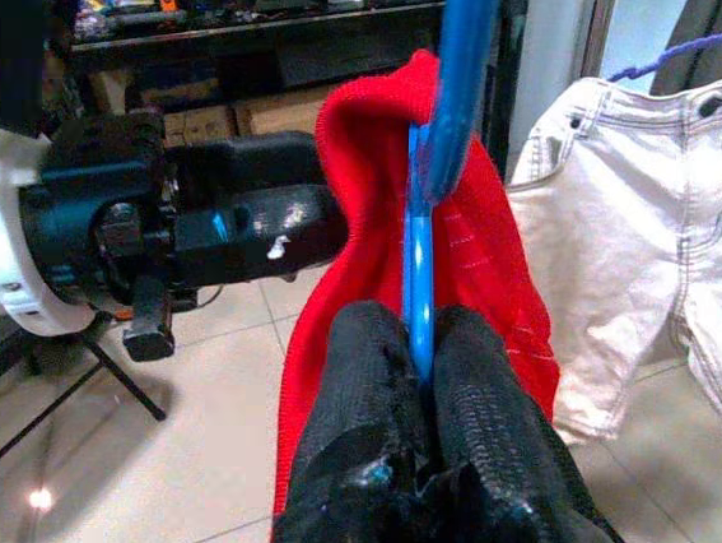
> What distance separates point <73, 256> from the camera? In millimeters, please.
141 millimeters.
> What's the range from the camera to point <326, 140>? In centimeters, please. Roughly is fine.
12 centimeters.
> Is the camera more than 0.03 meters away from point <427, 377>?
Yes.
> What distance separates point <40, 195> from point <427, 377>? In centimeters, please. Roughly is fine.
12 centimeters.
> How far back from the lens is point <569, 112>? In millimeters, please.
442 millimeters.
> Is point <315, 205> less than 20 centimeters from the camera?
Yes.
